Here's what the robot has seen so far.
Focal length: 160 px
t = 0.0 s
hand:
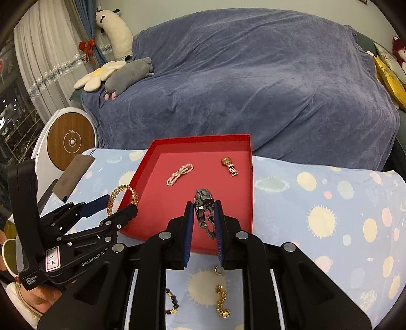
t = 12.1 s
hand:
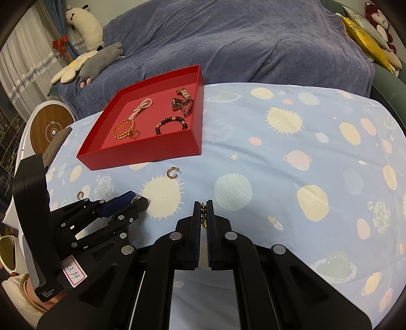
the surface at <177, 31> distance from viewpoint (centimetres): 77.9
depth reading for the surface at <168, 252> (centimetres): 6.3
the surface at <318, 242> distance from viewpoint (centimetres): 12.0
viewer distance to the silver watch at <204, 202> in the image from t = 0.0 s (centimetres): 11.5
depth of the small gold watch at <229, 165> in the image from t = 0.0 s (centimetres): 32.2
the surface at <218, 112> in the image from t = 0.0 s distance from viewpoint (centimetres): 71.7
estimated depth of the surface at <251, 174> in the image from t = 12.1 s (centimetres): 18.8
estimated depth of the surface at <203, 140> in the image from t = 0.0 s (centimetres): 35.9
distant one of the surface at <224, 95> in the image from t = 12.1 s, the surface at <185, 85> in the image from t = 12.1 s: surface at <185, 85> in the image from t = 12.1 s
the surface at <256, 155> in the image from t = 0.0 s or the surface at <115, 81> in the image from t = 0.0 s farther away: surface at <115, 81> in the image from t = 0.0 s
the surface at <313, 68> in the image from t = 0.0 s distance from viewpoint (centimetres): 62.4
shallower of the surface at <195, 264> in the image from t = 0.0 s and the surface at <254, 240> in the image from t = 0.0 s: surface at <254, 240> in the image from t = 0.0 s
